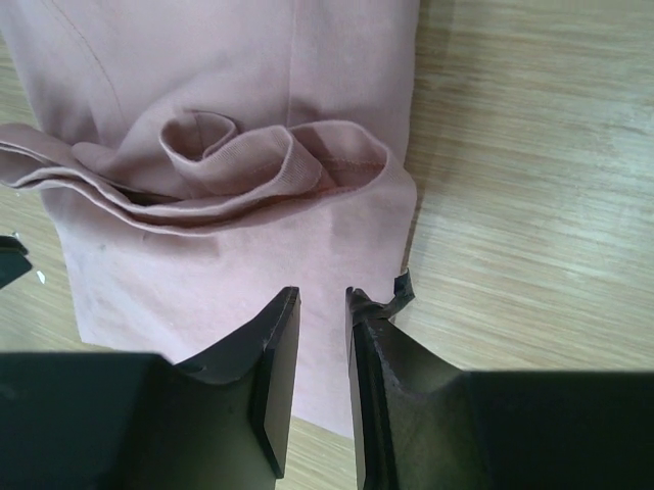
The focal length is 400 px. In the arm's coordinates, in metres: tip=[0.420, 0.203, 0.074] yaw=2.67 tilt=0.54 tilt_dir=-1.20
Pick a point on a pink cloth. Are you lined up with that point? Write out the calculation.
Pink cloth: at (215, 160)
Where the gripper would land: (351, 252)
Error right in the picture ≈ -0.046 m
Error up in the picture ≈ 0.043 m
Picture right, in the arm's axes = (cos(yaw), sin(yaw)) = (cos(2.67), sin(2.67)) = (-0.891, 0.454)
Picture up, in the arm's axes = (-sin(yaw), cos(yaw)) = (-0.454, -0.891)
Move = error right · picture right + error up · picture up = -0.046 · (-0.891, 0.454) + 0.043 · (-0.454, -0.891) = (0.021, -0.059) m
New position = tip + move = (0.420, 0.203) + (0.021, -0.059) = (0.441, 0.144) m
Length of the move = √(0.021² + (-0.059)²) = 0.063 m
Lined up (within 0.02 m)? 0.063 ≥ 0.02, so no
